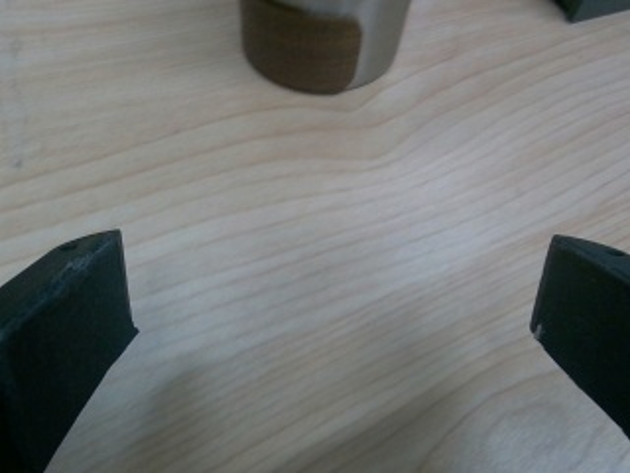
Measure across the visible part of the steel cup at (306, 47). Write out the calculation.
True span ~ 6.1 cm
Edge pixels: (243, 47), (396, 47)
Apparent span = 396 - 243 = 153 px
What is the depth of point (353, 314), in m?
0.123
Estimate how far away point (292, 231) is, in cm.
13.7
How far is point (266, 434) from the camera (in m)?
0.106
